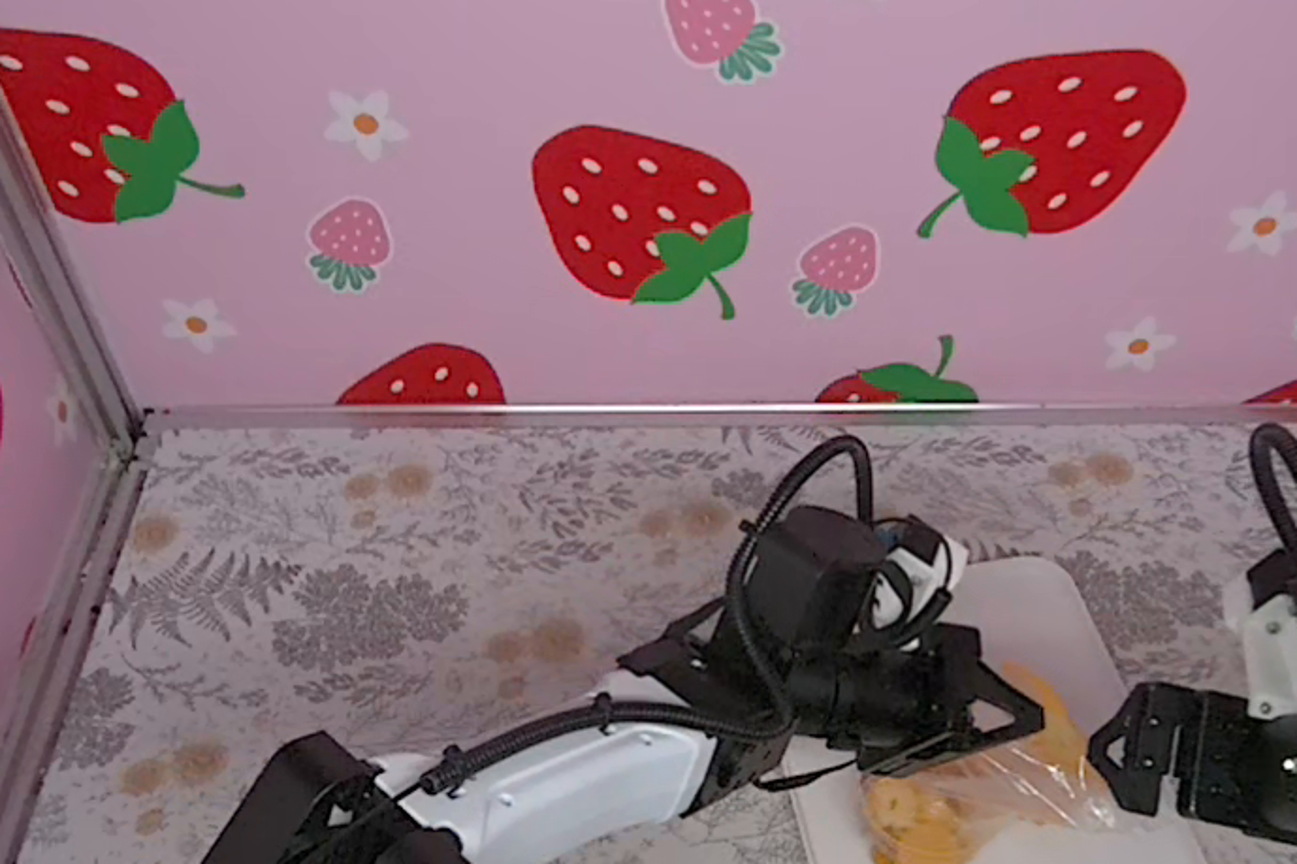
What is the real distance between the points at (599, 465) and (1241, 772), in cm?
66.3
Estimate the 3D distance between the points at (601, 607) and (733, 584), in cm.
41.4
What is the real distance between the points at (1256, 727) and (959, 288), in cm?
57.9
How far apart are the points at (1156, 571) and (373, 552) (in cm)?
65.0
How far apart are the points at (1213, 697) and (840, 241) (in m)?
0.578
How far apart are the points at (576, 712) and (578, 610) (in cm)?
49.2
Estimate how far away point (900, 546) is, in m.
0.819
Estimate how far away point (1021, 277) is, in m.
1.172
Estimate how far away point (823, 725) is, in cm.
76.1
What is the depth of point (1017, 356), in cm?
123.8
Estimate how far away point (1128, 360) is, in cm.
124.1
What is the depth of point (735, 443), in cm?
122.2
